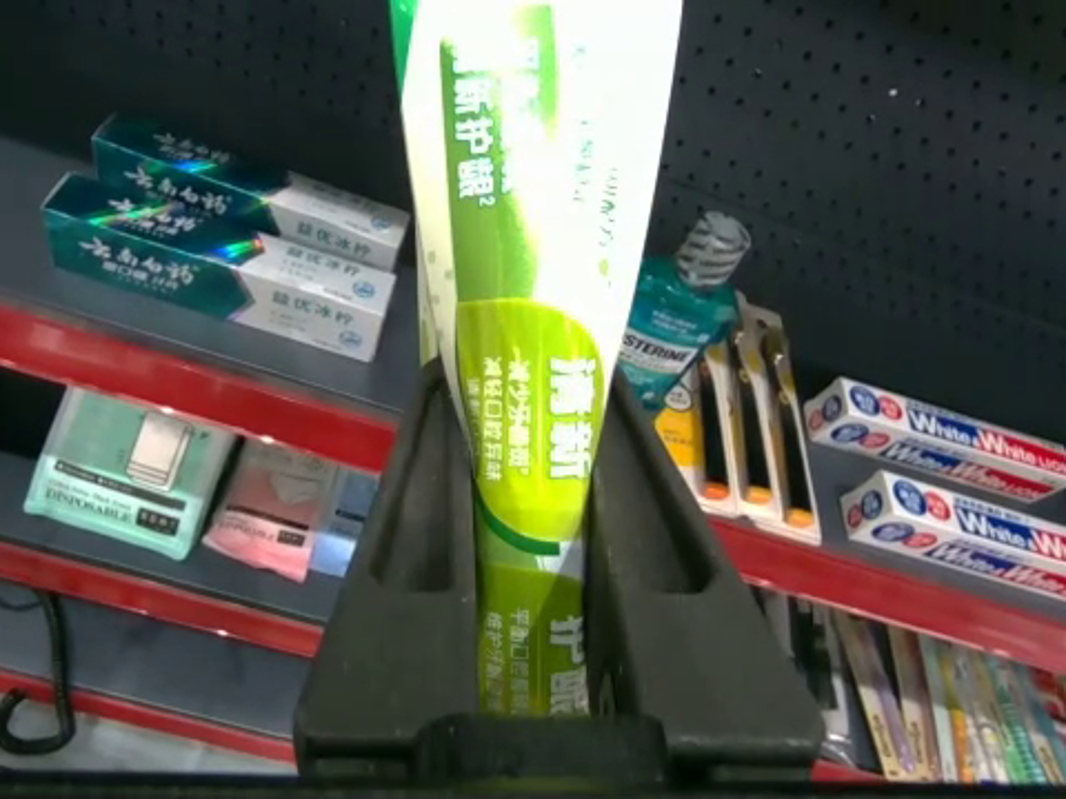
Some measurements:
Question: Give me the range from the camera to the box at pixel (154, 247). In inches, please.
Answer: 17.8

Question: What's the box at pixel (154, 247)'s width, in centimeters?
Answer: 6.0

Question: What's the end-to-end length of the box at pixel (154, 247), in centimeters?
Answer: 21.3

